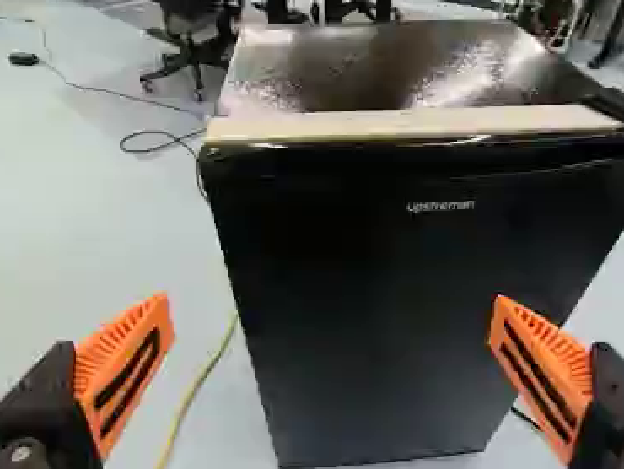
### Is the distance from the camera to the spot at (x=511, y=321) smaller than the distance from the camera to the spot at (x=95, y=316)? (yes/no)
yes

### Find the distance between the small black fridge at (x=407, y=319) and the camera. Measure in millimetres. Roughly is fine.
545 millimetres

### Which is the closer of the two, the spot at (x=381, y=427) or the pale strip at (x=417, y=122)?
the pale strip at (x=417, y=122)

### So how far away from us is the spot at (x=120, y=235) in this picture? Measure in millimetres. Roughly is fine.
1487 millimetres

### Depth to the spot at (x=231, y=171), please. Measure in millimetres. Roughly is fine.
384 millimetres

